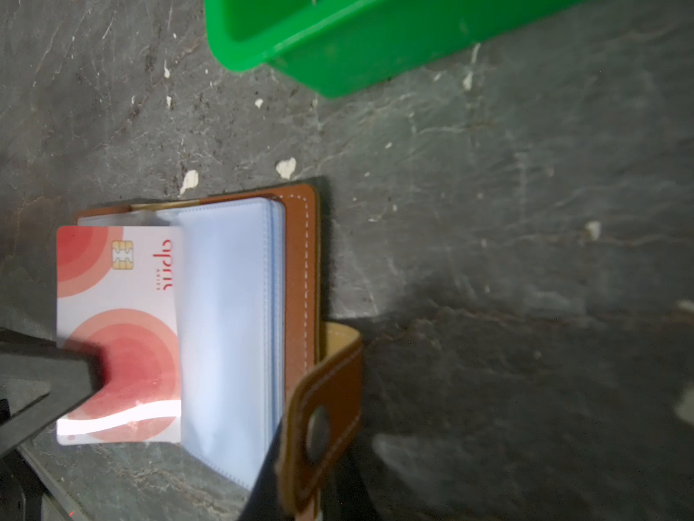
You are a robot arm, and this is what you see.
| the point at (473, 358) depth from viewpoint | 3 inches |
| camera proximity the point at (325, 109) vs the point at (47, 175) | the point at (325, 109) |
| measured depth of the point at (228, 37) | 2 inches |
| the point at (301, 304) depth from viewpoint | 4 inches |
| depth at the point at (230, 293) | 4 inches |
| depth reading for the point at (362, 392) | 4 inches |
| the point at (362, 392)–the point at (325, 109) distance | 3 inches |
